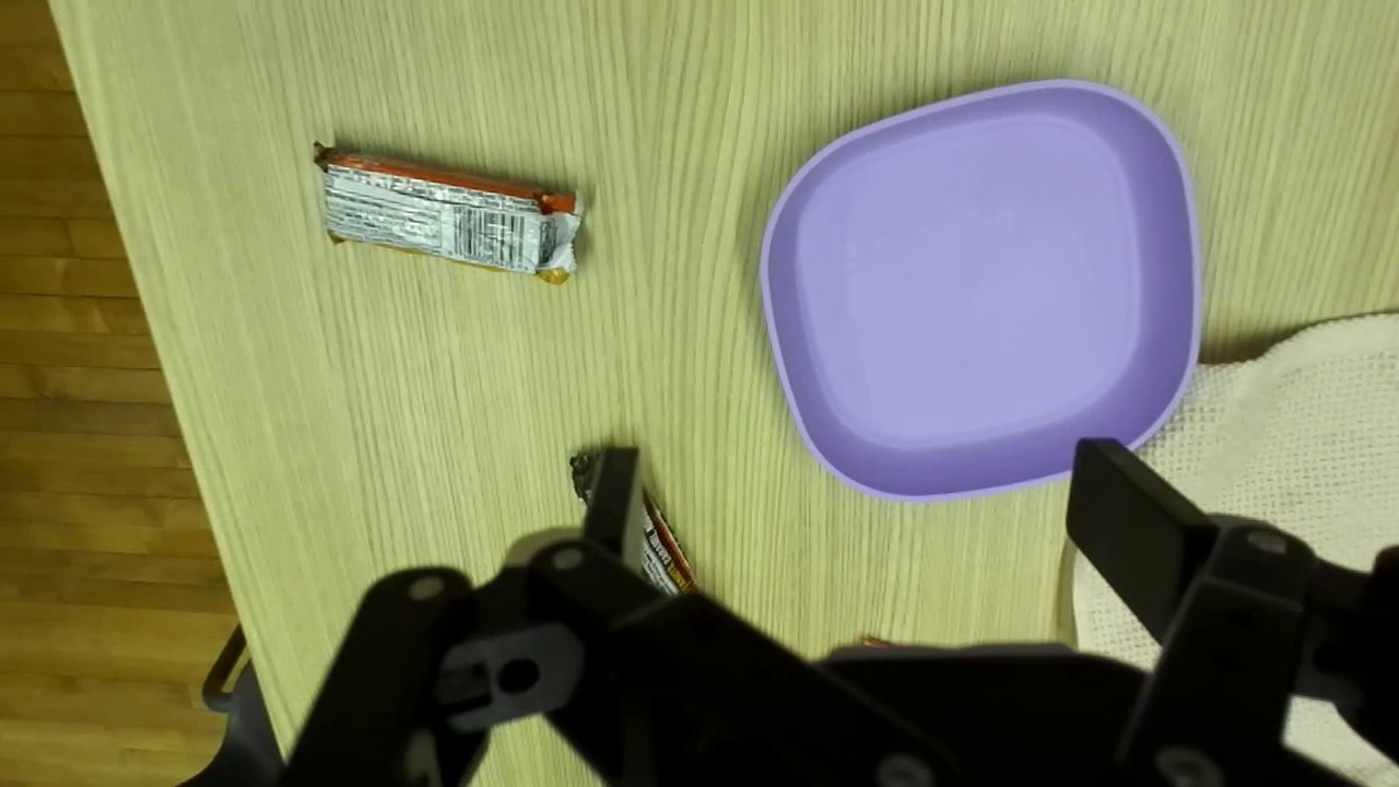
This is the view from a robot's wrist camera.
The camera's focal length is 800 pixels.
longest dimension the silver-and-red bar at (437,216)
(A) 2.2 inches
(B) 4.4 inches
B
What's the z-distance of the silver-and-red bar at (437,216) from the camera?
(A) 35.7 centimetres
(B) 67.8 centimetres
A
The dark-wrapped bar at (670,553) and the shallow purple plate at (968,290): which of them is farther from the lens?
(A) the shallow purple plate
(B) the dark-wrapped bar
B
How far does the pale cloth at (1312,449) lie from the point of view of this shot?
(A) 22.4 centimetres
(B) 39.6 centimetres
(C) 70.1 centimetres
B
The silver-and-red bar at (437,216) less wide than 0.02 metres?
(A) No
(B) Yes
A
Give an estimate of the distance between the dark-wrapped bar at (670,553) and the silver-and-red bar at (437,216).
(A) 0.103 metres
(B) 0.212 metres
B
